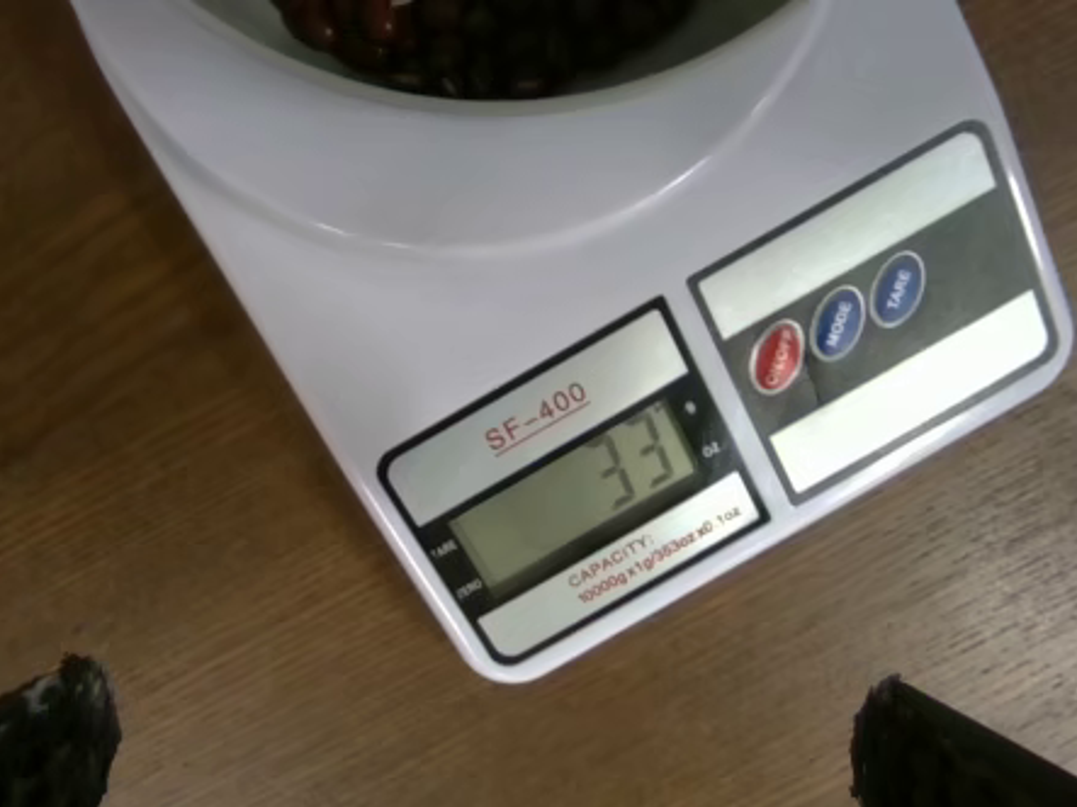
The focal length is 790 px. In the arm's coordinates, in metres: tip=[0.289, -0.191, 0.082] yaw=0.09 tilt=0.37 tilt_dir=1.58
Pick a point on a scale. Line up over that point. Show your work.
Scale: at (448, 268)
Where the gripper would land: (483, 569)
Error right in the picture ≈ -0.007 m
Error up in the picture ≈ 0.062 m
Picture right, in the arm's axes = (cos(yaw), sin(yaw)) = (cos(0.09), sin(0.09)) = (0.996, 0.090)
Picture up, in the arm's axes = (-sin(yaw), cos(yaw)) = (-0.090, 0.996)
Move = error right × picture right + error up × picture up = -0.007 × (0.996, 0.090) + 0.062 × (-0.090, 0.996) = (-0.013, 0.061) m
Goal = tip + move = (0.289, -0.191) + (-0.013, 0.061) = (0.276, -0.130) m
Distance to move = √((-0.013)² + 0.061²) = 0.062 m
Lined up before moving (within 0.02 m)? 0.062 ≥ 0.02, so no
